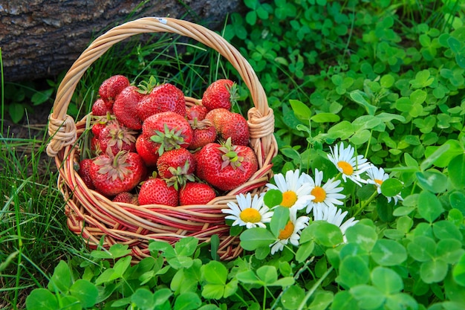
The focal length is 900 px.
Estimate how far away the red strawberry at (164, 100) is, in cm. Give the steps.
Endpoints: (137, 104), (185, 104)
Actual span ≈ 4.4 cm
Span in the image = 185 - 137 = 48 px
Depth = focal length · actual span / span in the image = 900 · 4.4 / 48 = 82.5 cm
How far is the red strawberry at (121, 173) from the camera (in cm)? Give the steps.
Endpoints: (88, 172), (145, 172)
Actual span ≈ 5.2 cm
Span in the image = 145 - 88 = 57 px
Depth = focal length · actual span / span in the image = 900 · 5.2 / 57 = 82.1 cm
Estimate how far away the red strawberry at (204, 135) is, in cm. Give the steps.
Endpoints: (195, 117), (195, 149)
Actual span ≈ 3.0 cm
Span in the image = 149 - 117 = 32 px
Depth = focal length · actual span / span in the image = 900 · 3.0 / 32 = 84.4 cm
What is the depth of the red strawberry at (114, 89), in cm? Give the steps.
Endpoints: (127, 78), (105, 106)
Actual span ≈ 3.4 cm
Span in the image = √((127 - 105)² + (106 - 78)²) = 36 px
Depth = focal length · actual span / span in the image = 900 · 3.4 / 36 = 85.0 cm
